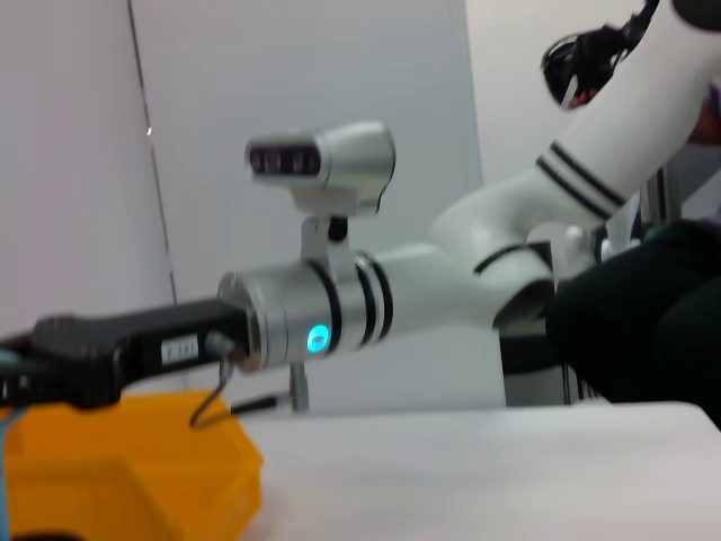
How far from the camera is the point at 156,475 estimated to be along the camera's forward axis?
0.56 metres

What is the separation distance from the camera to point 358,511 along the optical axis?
57.4 cm

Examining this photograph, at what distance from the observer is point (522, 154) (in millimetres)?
2495

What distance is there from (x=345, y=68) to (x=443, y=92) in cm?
11.8

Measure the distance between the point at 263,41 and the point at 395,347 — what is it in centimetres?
39.8

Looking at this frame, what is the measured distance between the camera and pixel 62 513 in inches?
17.27

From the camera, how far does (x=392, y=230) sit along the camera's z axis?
0.81m

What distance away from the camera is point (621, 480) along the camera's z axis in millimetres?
574

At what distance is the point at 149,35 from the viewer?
0.84m

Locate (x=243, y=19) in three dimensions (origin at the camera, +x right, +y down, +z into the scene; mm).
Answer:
(-129, -300, 819)

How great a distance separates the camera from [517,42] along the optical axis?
2456 mm

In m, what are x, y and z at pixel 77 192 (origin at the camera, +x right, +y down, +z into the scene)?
(-0.282, -0.083, 0.707)

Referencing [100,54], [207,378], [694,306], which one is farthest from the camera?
[694,306]

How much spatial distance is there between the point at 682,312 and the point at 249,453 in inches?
31.74

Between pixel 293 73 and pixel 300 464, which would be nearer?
pixel 300 464

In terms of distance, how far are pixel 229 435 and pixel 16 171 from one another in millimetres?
310

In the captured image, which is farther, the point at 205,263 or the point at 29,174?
the point at 205,263

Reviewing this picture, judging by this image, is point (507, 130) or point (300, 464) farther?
point (507, 130)

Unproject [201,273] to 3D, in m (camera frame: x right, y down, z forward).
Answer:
(-0.191, 0.001, 0.866)

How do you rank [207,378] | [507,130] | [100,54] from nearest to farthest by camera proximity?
1. [100,54]
2. [207,378]
3. [507,130]

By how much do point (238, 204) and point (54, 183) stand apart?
0.746 feet

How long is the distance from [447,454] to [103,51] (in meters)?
0.58

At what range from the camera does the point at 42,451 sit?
578 millimetres
